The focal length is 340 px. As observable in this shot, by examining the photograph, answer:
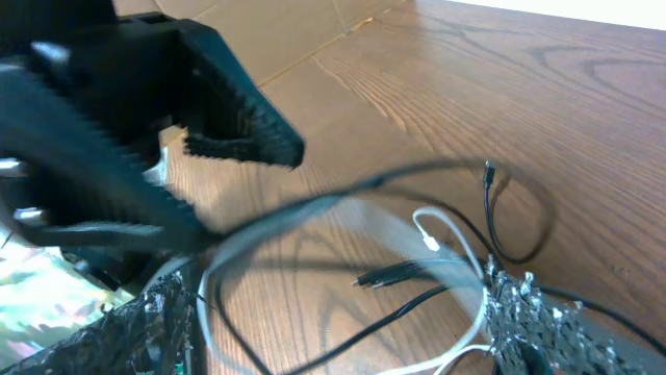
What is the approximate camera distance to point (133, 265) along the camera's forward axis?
41.4cm

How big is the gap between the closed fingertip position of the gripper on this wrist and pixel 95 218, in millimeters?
94

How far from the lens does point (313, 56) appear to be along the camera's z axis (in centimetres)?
91.4

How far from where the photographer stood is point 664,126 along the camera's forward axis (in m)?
0.356

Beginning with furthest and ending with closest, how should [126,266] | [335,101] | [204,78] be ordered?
1. [335,101]
2. [126,266]
3. [204,78]

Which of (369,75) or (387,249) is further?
(369,75)

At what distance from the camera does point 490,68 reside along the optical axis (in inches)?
21.73

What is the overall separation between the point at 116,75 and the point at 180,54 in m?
0.030

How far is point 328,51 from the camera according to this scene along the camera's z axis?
90.1 cm

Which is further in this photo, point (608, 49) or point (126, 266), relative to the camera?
point (608, 49)

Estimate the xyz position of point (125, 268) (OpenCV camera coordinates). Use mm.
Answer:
(-239, 96, 391)

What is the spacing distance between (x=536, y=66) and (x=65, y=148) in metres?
0.593

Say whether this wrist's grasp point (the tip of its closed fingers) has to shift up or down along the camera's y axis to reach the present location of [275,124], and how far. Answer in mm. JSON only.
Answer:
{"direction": "up", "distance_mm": 61}

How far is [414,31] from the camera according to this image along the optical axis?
2.510 ft

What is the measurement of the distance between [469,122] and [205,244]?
0.460 m

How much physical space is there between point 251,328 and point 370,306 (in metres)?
0.148

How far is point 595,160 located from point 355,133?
334 mm

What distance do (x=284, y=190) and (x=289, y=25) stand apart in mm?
530

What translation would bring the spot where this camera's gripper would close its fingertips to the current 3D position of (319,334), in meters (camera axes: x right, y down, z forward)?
(-0.010, 0.122, 0.260)

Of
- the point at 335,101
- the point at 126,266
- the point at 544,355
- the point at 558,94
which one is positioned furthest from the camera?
the point at 335,101

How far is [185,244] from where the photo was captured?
109 mm

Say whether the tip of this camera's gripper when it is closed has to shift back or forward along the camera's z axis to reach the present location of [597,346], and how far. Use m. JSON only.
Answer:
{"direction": "back", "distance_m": 0.037}

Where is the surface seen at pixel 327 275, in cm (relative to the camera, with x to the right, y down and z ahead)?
(-0.3, 10.7, 40.3)

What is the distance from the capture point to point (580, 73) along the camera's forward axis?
0.461 metres

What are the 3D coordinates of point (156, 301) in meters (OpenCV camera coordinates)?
(-0.040, 0.027, 0.077)

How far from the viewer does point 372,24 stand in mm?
902

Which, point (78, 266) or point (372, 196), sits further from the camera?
point (372, 196)
